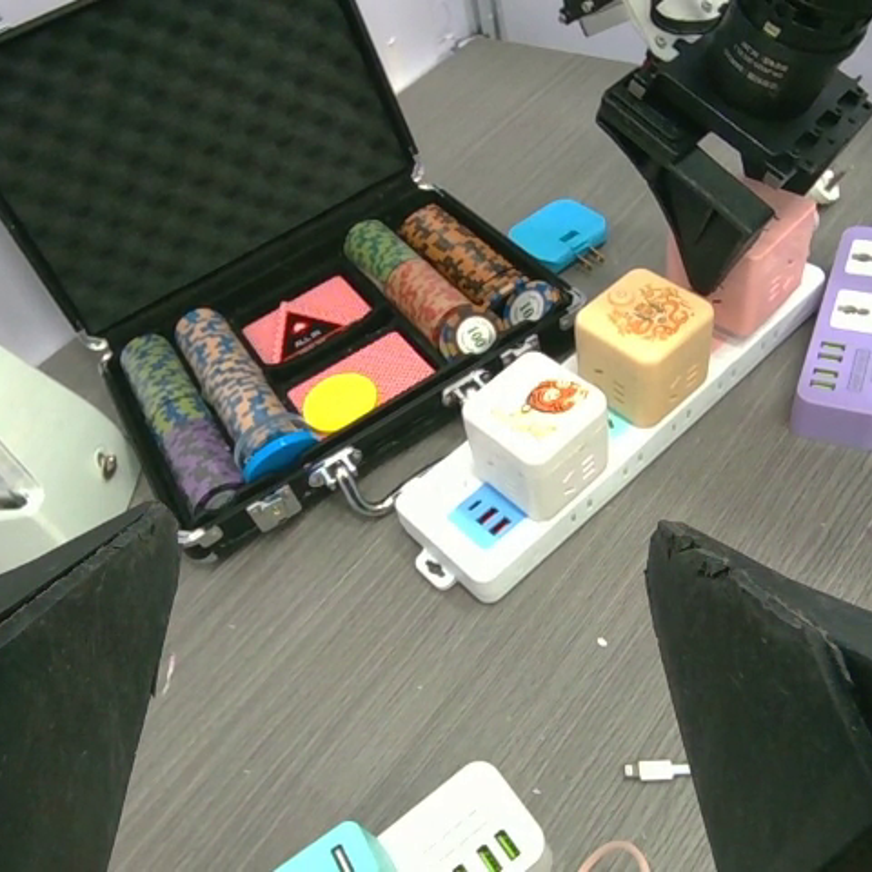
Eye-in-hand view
What would the camera-frame (x right, y down, z forward) coordinates of the long white power strip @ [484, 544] be, in centimeters, if you shifted the origin to the gripper's fingertips?
3.3, 3.8, 27.0

